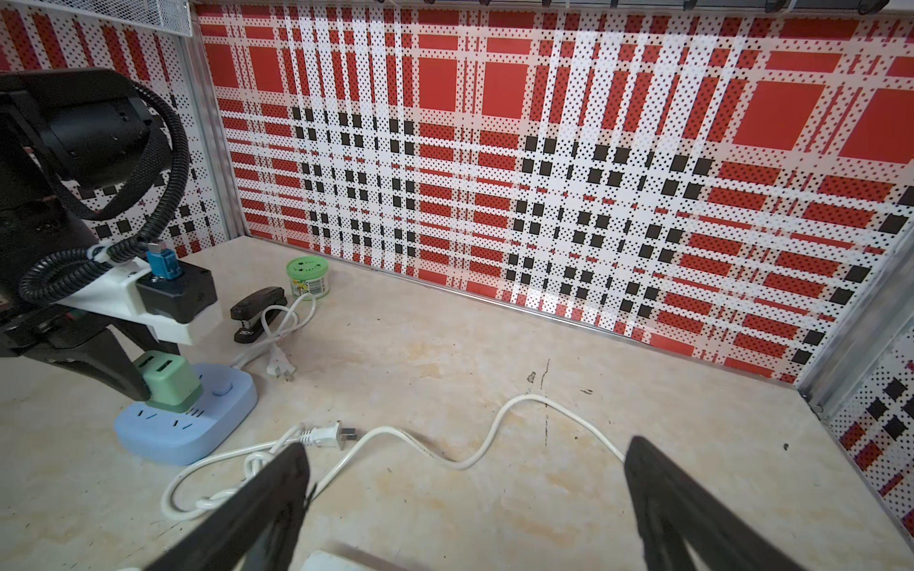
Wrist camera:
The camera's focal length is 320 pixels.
**If someone denied that the blue socket at 198,420 is farther from the camera than the green jar at 307,276, would they be wrong or right?**
right

**Viewing this photo on a small screen that starts at the top and scrolls down, which of the blue socket at 198,420 or the black stapler at 257,308 comes into view last?**
the blue socket

**Suppose one were moved onto the camera's line of sight to the other, both keeping their distances. Which of the green jar at 307,276 or the blue socket at 198,420 would do the blocking?**
the blue socket

**Which of the blue socket at 198,420 or the green jar at 307,276 survives longer if the picture is cropped downward from its top?**
the blue socket

**A caption banner slides in from one edge of the photo. From which edge, top or bottom, must it come to cover the plug at 165,379 before the green jar at 307,276?**
bottom

